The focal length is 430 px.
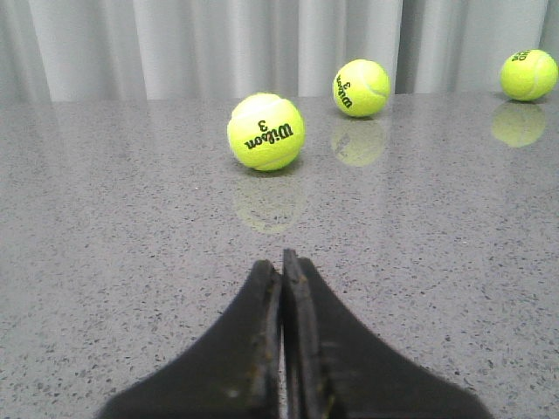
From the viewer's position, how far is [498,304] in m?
0.22

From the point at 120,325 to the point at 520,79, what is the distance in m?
0.54

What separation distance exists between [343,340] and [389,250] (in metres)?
0.20

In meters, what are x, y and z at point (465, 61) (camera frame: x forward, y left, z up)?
(0.644, -0.275, 0.194)

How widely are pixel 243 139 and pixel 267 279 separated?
0.855ft

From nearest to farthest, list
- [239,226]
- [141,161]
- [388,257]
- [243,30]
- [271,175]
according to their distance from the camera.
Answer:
1. [388,257]
2. [239,226]
3. [271,175]
4. [141,161]
5. [243,30]

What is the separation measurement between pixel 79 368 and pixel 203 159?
248mm

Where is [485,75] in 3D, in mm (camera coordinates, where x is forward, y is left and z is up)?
(644, -304, 173)

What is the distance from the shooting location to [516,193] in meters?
0.33

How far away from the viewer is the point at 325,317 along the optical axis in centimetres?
8.1

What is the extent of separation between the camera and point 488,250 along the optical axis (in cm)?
26.2

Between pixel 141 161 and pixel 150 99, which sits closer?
pixel 141 161

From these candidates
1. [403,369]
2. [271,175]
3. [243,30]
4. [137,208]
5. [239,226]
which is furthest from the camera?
[243,30]

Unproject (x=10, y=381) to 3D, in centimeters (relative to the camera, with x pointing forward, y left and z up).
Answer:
(18.3, 11.4, -8.0)

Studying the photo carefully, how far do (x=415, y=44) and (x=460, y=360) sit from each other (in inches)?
20.92

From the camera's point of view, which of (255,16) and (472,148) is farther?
(255,16)

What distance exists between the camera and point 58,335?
20.7cm

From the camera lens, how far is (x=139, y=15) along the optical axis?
57.1 cm

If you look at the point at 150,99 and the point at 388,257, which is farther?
the point at 150,99

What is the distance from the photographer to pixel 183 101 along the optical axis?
0.63 m

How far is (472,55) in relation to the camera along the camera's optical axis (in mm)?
638

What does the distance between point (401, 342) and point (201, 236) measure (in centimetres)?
14.2

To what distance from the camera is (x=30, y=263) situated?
26.2cm
